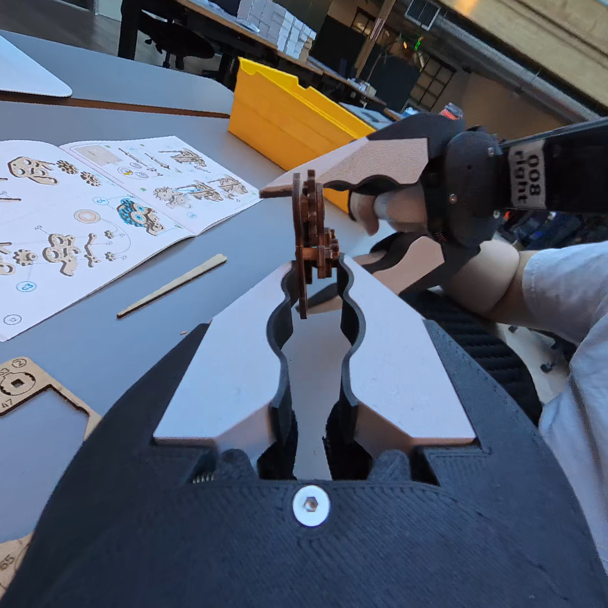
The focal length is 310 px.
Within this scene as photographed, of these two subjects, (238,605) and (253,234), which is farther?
(253,234)

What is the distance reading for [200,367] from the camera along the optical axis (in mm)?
83

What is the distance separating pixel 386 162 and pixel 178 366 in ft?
0.491

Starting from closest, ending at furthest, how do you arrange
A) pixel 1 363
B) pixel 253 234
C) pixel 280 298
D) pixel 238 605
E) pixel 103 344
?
pixel 238 605 < pixel 280 298 < pixel 1 363 < pixel 103 344 < pixel 253 234

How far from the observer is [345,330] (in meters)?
0.110

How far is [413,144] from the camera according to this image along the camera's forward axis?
17.1 centimetres

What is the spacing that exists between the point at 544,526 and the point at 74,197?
0.299 metres

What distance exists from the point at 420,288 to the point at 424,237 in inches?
1.27

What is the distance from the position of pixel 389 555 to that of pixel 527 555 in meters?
0.020

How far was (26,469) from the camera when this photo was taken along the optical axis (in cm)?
13.2

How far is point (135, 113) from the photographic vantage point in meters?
0.395

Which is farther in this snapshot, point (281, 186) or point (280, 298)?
point (281, 186)

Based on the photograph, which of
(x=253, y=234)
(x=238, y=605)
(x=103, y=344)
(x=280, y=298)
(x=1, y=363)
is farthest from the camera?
(x=253, y=234)

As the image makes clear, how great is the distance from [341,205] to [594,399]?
1.257 ft

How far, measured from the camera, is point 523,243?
10.372ft

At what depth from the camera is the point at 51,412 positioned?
14.8cm

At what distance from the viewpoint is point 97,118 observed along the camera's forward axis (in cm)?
34.2

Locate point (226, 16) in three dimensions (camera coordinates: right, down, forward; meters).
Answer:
(-0.517, -1.994, 2.078)

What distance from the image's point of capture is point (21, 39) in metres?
0.393

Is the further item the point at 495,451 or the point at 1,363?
the point at 1,363

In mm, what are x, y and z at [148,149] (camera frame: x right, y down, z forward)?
(-170, -174, 348)

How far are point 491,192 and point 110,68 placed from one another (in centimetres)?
55.9

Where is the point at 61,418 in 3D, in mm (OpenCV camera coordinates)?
(-106, 49, 148)
